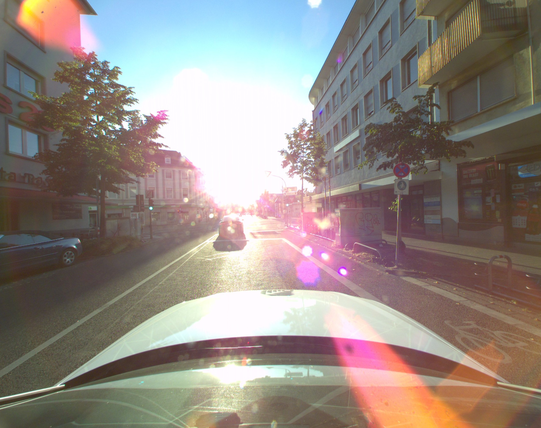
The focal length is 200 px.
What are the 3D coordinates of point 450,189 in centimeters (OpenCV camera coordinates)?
(780, -103, 898)

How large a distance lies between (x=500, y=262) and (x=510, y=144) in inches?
174

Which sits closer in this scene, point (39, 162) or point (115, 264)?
point (115, 264)

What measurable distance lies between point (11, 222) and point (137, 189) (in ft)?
98.1

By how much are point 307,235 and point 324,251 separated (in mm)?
5094

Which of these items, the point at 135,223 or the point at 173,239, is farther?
the point at 173,239

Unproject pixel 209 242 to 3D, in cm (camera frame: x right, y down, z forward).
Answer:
(-358, 164, 1121)

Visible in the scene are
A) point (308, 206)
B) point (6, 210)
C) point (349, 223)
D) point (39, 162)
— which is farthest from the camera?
point (308, 206)

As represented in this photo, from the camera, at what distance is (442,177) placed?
929cm

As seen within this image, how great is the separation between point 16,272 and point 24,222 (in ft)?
23.2

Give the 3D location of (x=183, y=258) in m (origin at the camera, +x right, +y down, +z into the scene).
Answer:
(-3.28, 1.63, 7.29)

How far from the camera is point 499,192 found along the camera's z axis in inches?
282

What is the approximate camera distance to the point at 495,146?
7.33m

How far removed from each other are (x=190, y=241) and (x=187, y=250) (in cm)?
376

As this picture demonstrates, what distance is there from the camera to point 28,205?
33.2 feet

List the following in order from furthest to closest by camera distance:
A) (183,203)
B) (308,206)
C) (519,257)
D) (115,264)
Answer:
(308,206)
(183,203)
(115,264)
(519,257)

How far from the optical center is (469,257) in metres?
5.88

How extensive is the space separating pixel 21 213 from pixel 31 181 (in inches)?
65.1

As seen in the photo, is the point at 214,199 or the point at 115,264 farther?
the point at 214,199

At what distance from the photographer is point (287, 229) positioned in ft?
62.5

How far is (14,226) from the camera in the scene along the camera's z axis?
9606 mm

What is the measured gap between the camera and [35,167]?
10.6 meters

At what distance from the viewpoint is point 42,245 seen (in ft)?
20.3
